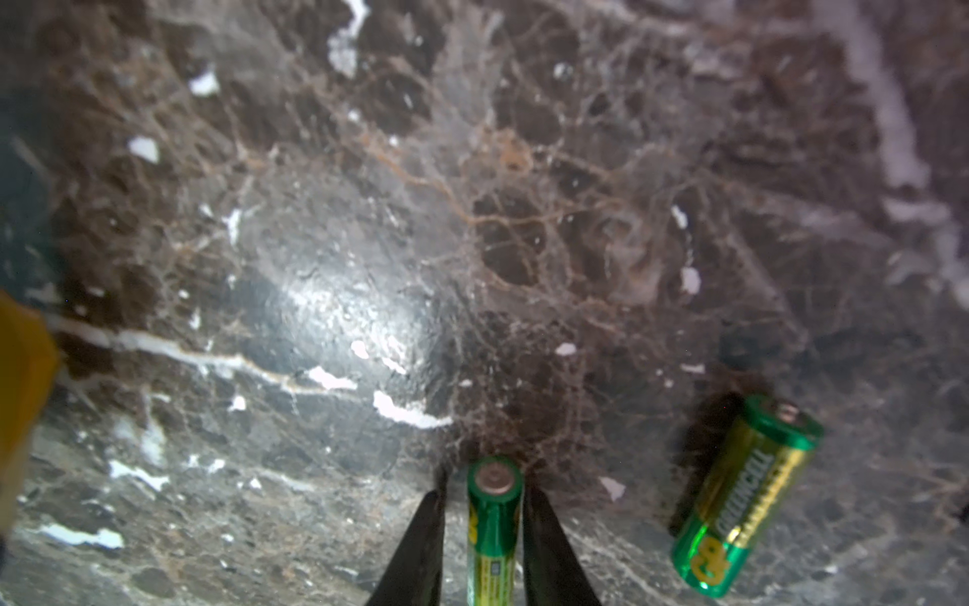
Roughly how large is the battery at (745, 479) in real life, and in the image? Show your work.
Real size ≈ 4.9 cm
Edges: (684, 580), (792, 403)
Size in pixels = √((792 − 684)² + (580 − 403)²) = 207 px
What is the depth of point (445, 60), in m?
0.062
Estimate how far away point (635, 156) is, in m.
0.065
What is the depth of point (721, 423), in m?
0.082
